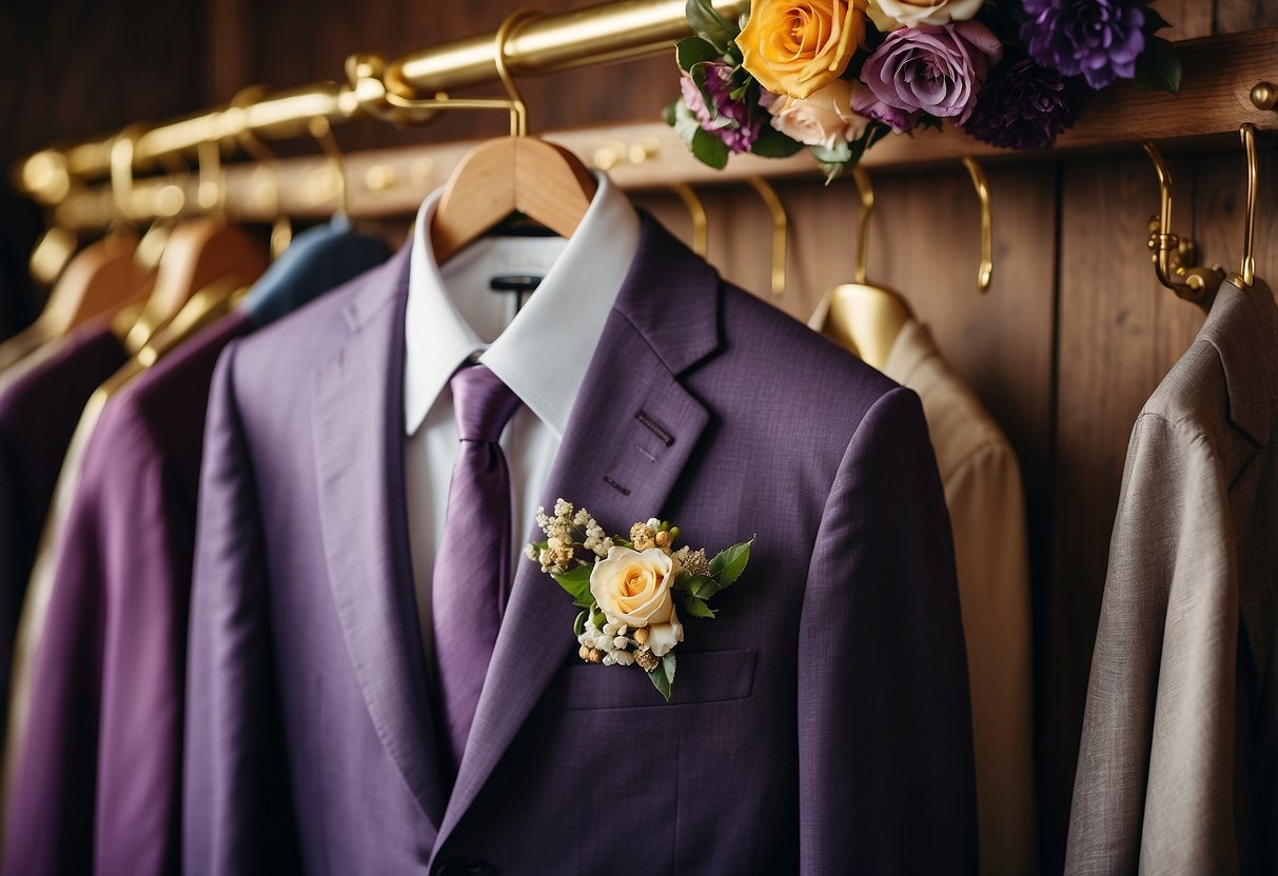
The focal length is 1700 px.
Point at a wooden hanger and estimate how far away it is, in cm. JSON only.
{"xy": [510, 176], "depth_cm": 109.6}
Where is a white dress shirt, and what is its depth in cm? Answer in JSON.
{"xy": [508, 350], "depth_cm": 106.7}
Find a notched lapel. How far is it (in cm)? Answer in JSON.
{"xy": [604, 476], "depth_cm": 103.2}
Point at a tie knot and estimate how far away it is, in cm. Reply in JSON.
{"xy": [480, 403], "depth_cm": 107.0}
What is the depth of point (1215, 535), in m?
0.911
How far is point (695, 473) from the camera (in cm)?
103.2
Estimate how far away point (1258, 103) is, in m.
0.922
